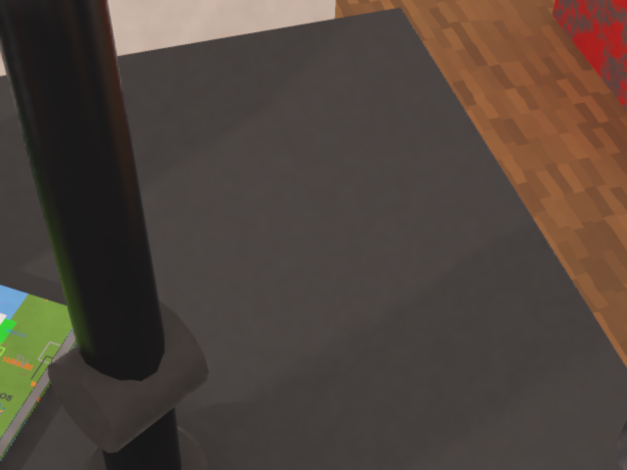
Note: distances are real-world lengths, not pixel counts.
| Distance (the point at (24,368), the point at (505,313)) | 32 cm |
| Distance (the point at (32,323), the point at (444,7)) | 178 cm |
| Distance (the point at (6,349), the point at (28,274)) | 8 cm |
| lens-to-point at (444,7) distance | 234 cm |
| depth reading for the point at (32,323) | 71 cm |
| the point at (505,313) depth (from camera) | 75 cm |
